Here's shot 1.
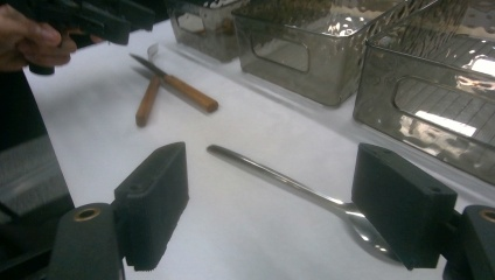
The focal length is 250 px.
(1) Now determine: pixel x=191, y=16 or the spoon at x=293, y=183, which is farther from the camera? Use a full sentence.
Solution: For pixel x=191, y=16 versus the spoon at x=293, y=183, the deeper object is pixel x=191, y=16.
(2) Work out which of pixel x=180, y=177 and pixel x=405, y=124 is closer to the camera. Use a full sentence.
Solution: Comparing pixel x=180, y=177 and pixel x=405, y=124, the smaller distance from the camera belongs to pixel x=180, y=177.
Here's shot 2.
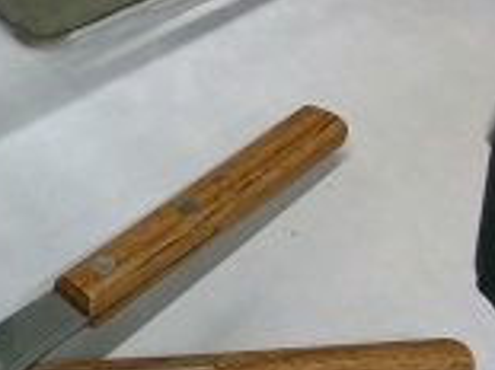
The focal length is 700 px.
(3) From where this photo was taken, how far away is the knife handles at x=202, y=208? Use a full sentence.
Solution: The z-distance from the camera to the knife handles at x=202, y=208 is 173 mm.
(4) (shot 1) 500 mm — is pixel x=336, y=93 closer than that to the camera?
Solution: Yes
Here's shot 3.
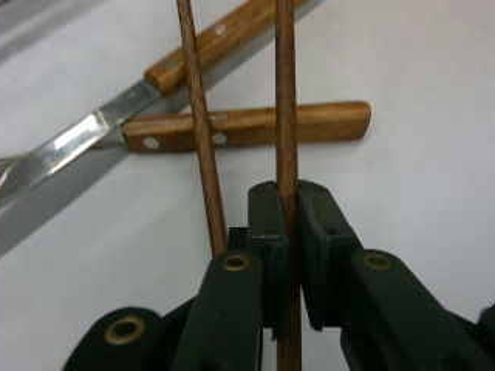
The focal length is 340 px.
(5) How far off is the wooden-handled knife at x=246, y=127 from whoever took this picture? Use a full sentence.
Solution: The depth at the wooden-handled knife at x=246, y=127 is 131 mm.
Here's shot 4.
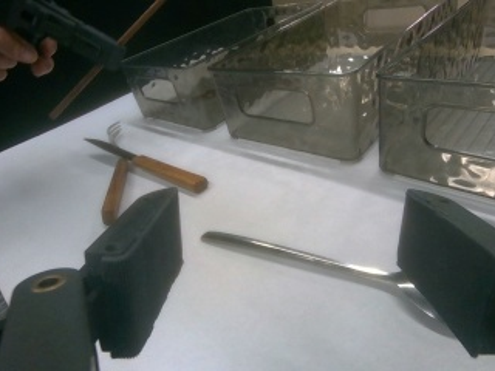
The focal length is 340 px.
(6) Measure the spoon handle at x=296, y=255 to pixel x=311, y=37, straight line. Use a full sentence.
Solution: The real-world distance between the spoon handle at x=296, y=255 and pixel x=311, y=37 is approximately 347 mm.
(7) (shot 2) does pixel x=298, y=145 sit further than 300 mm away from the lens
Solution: No
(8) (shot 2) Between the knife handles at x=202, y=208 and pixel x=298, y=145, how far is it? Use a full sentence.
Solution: The direct distance between pixel x=298, y=145 and the knife handles at x=202, y=208 works out to 38 mm.
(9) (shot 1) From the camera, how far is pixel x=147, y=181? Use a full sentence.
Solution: Pixel x=147, y=181 is at a depth of 69 mm.
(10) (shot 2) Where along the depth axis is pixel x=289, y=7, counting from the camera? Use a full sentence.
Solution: Pixel x=289, y=7 lies at roughly 257 mm from the camera.
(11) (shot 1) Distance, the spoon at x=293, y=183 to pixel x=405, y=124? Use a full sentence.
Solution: As the crow flies, the spoon at x=293, y=183 to pixel x=405, y=124 is 104 mm.
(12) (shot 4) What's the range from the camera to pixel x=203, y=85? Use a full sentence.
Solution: The depth at pixel x=203, y=85 is 364 mm.
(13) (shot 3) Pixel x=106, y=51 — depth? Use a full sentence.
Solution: Along the camera's viewing axis, pixel x=106, y=51 is 154 mm out.
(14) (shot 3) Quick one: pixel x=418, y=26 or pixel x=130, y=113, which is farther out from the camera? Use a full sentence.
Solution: Between pixel x=418, y=26 and pixel x=130, y=113, the one that lies farther from the camera is pixel x=418, y=26.
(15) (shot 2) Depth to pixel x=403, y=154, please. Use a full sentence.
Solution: From where the picture was taken, pixel x=403, y=154 is about 219 mm away.
